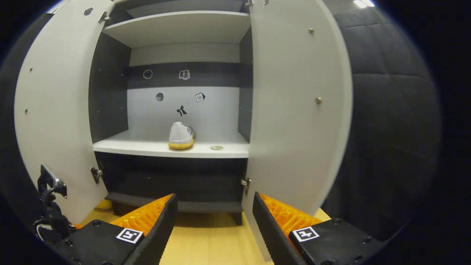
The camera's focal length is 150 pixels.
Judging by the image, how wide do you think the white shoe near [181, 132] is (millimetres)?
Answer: Roughly 58 millimetres
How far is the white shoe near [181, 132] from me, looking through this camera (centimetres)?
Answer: Roughly 35.4 centimetres
